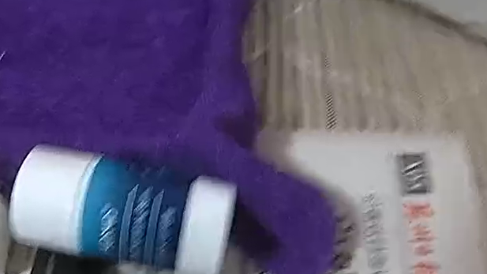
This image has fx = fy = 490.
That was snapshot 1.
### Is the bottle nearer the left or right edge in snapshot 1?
left

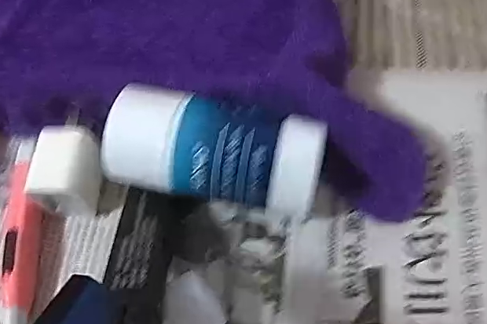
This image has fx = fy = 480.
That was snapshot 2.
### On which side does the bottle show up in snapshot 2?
left

